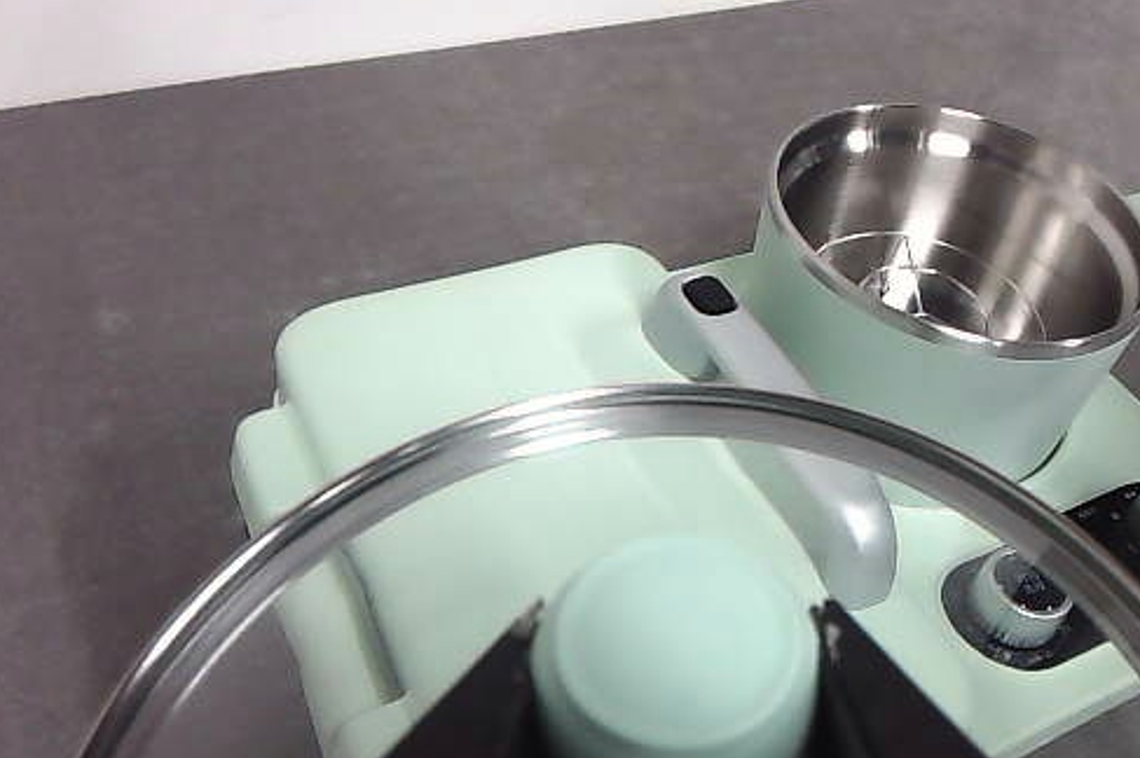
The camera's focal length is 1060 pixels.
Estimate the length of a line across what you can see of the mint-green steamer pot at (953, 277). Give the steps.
Actual span ≈ 14.3 cm
Edge pixels: (760, 225), (1131, 338)
Span in pixels = √((1131 − 760)² + (338 − 225)²) = 388 px
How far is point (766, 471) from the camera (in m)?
0.371
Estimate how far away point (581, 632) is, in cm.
11.0
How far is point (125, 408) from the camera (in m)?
0.472
